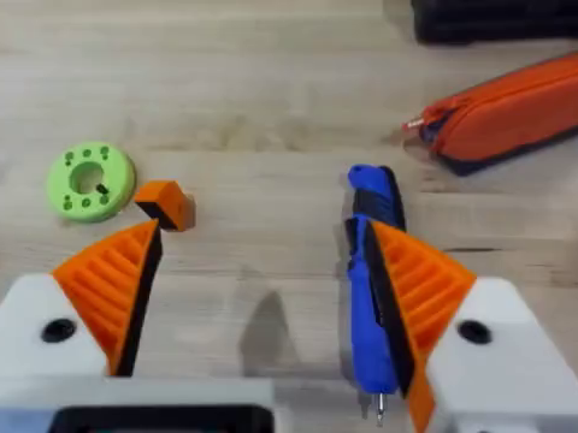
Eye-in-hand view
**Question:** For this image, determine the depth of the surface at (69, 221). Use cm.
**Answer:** I'd estimate 44.9 centimeters.

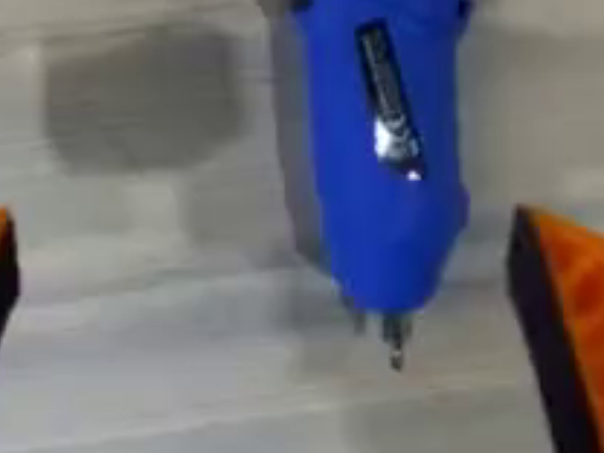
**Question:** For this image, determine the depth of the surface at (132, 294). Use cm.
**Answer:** I'd estimate 37.2 centimeters.

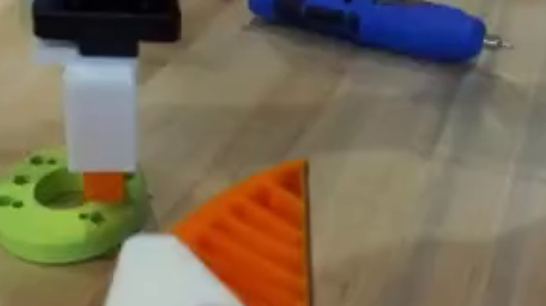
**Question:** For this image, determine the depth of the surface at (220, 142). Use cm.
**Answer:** I'd estimate 48.1 centimeters.

